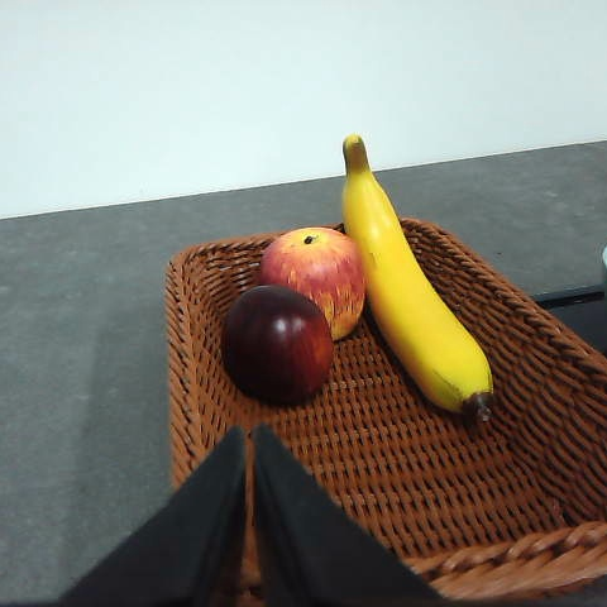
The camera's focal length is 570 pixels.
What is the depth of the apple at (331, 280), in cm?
36.5
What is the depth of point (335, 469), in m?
0.29
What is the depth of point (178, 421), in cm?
24.6
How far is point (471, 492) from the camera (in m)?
0.27
